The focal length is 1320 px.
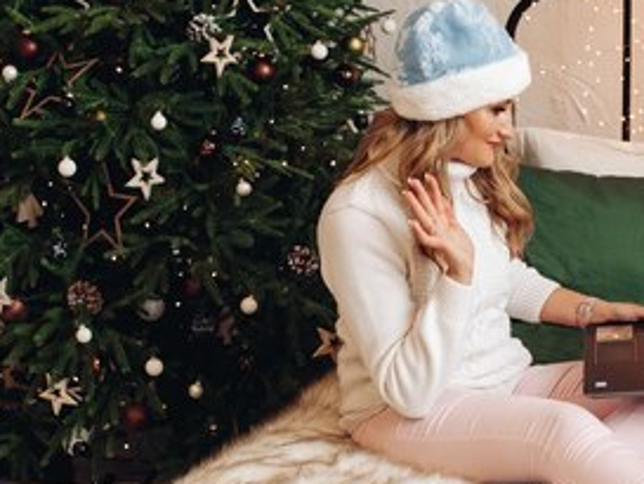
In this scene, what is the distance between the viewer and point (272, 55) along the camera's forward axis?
2521 millimetres

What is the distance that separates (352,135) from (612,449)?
43.7 inches

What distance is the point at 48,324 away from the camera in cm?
250

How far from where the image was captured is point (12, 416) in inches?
106

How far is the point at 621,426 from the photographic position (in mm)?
1944

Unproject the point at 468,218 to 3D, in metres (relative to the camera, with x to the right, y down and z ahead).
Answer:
(0.23, -0.04, 2.09)

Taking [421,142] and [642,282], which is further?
[642,282]

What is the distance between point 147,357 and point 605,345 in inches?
37.0

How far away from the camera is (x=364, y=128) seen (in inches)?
108

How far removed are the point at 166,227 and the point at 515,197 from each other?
2.39 feet

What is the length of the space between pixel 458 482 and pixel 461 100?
1.84ft

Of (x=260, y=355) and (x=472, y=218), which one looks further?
(x=260, y=355)

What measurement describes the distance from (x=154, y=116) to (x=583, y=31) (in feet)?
3.66

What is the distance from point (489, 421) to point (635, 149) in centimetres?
99

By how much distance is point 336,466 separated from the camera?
1.96 meters

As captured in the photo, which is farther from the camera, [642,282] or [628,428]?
[642,282]

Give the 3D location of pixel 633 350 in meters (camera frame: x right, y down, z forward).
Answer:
(0.48, 0.17, 2.00)

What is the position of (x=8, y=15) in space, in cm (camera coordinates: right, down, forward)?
(-59, -43, 250)

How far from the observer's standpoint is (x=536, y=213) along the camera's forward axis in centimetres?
250

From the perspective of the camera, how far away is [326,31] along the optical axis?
104 inches

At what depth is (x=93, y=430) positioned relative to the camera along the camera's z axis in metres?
2.56
